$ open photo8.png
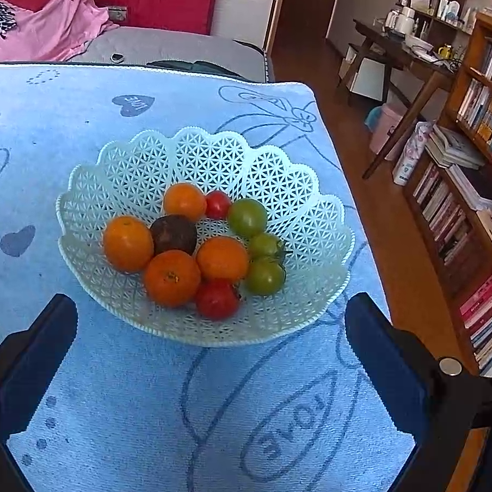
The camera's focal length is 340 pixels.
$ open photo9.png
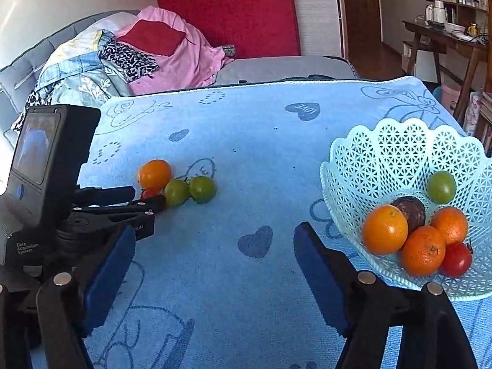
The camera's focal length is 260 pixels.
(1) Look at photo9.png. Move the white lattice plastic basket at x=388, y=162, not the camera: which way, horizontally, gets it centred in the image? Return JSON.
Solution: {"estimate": "left"}
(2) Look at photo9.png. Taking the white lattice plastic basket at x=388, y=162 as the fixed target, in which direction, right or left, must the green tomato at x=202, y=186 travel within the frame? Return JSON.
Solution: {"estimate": "right"}
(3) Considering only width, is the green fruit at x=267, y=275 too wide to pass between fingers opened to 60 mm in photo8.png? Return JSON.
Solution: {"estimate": false}
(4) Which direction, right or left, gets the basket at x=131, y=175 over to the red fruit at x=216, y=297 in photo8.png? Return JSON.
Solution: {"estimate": "right"}
